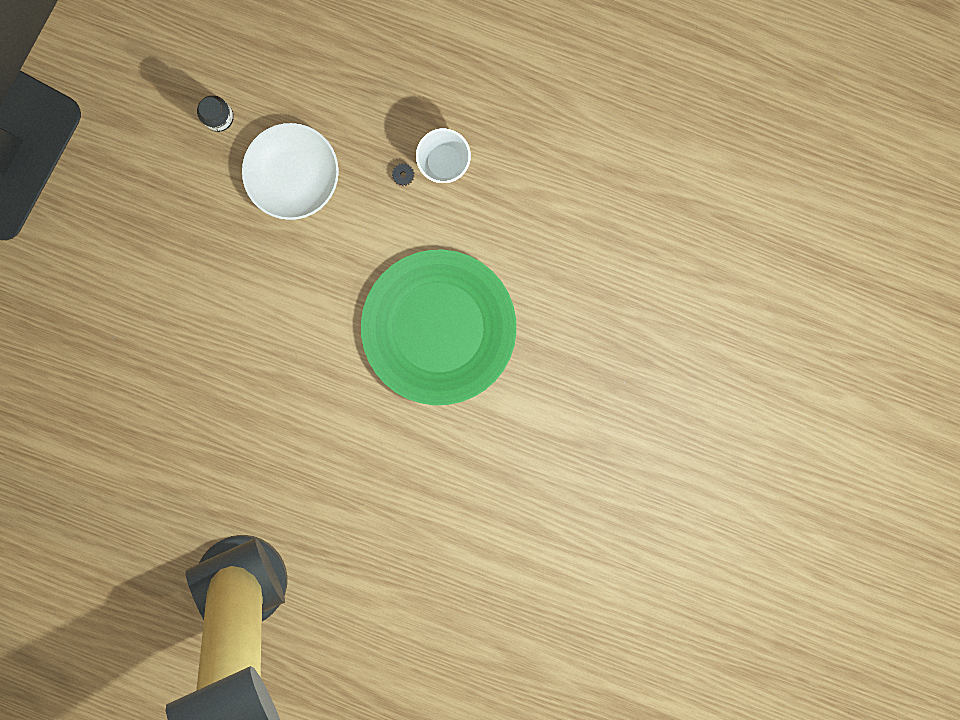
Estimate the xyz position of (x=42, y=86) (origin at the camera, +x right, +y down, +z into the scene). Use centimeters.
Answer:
(-60.2, -37.6, 339.2)

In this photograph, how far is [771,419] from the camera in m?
3.398

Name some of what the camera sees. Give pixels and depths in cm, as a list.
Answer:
- cup (443, 155): 339.6 cm
- bottle (215, 113): 329.5 cm

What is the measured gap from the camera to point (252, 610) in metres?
3.087

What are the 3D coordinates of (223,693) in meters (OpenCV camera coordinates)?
(-0.281, 0.365, 2.700)

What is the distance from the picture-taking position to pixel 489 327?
339.2 centimetres

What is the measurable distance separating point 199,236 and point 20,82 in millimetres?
324

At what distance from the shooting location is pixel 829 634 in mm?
3396

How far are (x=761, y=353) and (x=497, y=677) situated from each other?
576mm

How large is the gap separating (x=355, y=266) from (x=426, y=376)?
0.181 m

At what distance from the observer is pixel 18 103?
11.128ft

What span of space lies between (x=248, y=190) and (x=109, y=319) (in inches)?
10.38

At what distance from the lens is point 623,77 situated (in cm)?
340.0

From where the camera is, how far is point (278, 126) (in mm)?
3371

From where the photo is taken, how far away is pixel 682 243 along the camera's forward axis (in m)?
3.399
